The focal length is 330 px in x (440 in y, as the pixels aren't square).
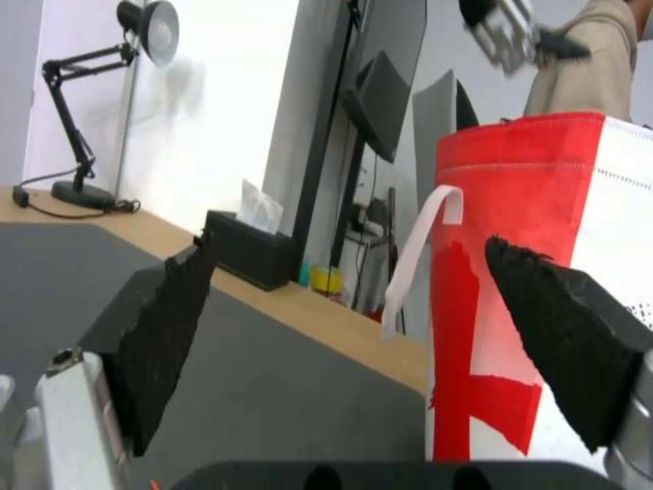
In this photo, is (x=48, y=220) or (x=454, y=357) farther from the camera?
(x=48, y=220)

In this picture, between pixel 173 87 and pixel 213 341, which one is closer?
pixel 213 341

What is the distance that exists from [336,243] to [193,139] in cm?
75.6

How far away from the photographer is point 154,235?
0.88 m

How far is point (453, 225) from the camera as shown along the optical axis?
26.6cm

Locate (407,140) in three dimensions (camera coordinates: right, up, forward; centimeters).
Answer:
(70.0, 70.1, 292.2)

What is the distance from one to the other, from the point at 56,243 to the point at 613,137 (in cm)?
81.1

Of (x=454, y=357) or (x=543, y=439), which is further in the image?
(x=454, y=357)

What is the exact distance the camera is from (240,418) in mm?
392

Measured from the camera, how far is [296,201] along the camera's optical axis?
3.828ft

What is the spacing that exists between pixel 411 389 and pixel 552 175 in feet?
1.41

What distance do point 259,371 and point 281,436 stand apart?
0.369 feet

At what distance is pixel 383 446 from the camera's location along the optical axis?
429mm

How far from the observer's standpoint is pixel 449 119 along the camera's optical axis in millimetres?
1613

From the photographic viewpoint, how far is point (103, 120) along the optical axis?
1.10 meters

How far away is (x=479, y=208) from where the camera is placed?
0.25 meters

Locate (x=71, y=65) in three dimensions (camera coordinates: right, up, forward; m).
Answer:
(-0.710, 0.378, 0.920)

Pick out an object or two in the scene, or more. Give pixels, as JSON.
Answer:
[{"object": "white strap", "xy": [415, 258]}]
